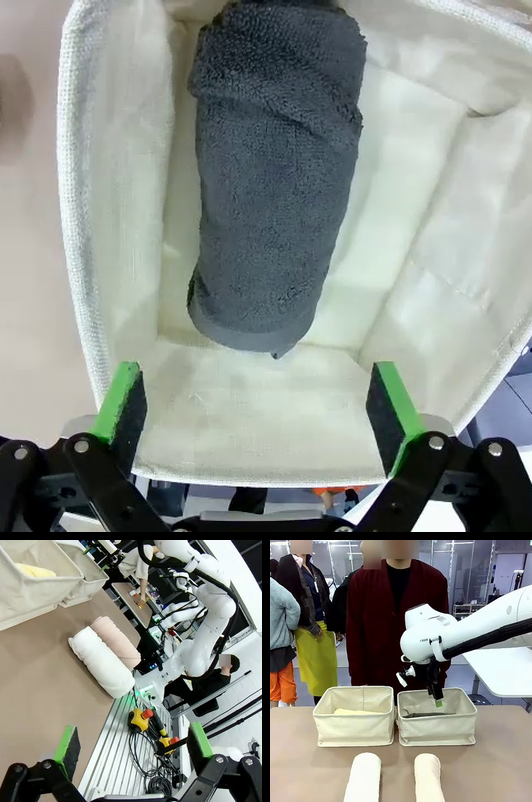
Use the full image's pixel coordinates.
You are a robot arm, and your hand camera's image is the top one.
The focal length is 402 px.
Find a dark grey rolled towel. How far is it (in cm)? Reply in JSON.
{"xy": [275, 177], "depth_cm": 17.0}
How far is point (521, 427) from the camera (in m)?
1.450
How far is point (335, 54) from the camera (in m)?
0.143
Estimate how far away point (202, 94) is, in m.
0.156
